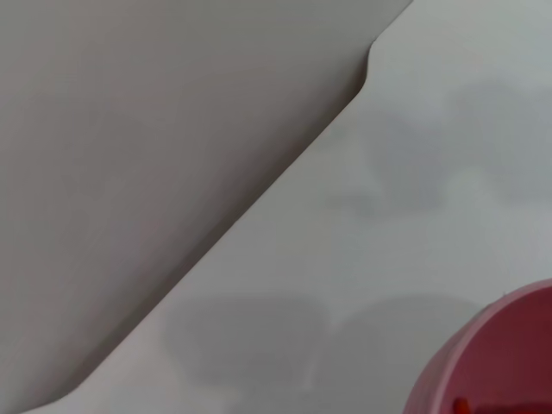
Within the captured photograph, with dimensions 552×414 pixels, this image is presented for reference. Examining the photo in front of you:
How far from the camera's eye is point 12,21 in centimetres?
21.2

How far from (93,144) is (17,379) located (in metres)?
0.164

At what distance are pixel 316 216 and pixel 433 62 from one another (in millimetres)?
170

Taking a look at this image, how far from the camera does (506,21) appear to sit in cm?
44.1

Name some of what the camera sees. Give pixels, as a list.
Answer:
- orange (461, 405)
- pink bowl (492, 362)

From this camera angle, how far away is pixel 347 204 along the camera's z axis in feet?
1.226

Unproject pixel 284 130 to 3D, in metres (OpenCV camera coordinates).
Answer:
(0.011, -0.063, 0.418)

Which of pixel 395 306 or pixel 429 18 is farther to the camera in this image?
pixel 429 18

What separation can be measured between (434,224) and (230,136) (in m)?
0.151

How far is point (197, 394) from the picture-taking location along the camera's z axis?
1.052 feet

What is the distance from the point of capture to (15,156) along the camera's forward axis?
9.63 inches

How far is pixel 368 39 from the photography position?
1.467 feet

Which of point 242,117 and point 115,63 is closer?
point 115,63

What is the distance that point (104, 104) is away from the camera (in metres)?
0.268

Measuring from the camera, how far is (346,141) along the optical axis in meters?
0.404

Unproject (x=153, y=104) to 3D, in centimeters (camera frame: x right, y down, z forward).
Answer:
(-6.5, -5.8, 29.3)

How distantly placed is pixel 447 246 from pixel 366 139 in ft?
0.344
